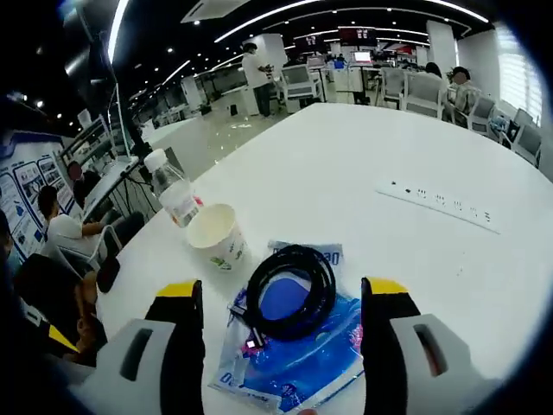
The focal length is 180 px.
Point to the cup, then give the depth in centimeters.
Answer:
(217, 234), 20.2 centimeters

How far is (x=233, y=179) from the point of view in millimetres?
440

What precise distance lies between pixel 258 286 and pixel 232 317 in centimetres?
5.5

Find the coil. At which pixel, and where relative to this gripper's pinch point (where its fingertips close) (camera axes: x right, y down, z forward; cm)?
(289, 290), offset (0.1, 4.4, 6.8)

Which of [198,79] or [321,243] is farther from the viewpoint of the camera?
[198,79]

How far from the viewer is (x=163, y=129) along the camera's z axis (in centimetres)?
189.0

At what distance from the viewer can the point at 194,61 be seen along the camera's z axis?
3936mm

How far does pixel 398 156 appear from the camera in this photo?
0.359 m

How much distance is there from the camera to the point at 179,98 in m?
4.444

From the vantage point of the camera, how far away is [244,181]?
16.62 inches

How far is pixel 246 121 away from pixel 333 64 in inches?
116.96

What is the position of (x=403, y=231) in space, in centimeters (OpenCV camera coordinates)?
(18.4, 4.0, 22.4)

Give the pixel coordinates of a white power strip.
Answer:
(441, 202)

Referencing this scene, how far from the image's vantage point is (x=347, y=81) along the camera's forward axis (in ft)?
11.728

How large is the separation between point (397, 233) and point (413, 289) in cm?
8.9

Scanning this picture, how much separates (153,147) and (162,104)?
14.992 ft

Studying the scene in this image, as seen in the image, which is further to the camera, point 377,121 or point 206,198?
point 377,121

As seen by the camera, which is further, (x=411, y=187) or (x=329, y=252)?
(x=411, y=187)

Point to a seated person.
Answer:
(62, 232)

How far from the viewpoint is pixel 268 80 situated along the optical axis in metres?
2.788

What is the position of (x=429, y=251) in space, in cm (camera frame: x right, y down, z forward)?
(21.0, 6.6, 18.7)
